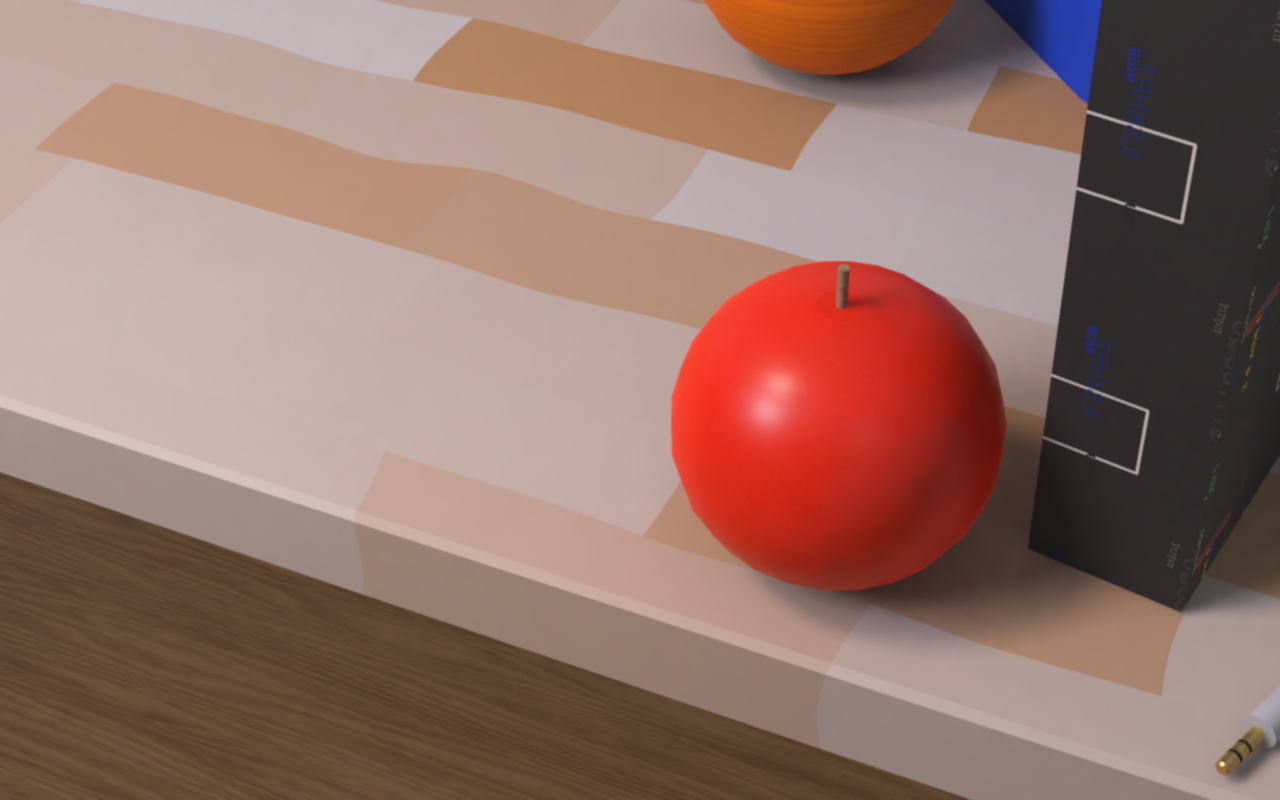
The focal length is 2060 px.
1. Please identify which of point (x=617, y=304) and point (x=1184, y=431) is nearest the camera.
Point (x=1184, y=431).
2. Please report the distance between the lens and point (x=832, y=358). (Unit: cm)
43 cm.
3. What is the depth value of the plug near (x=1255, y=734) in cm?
43 cm.
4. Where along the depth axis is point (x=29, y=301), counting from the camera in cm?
56 cm.
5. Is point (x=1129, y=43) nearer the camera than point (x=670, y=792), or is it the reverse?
Point (x=1129, y=43).
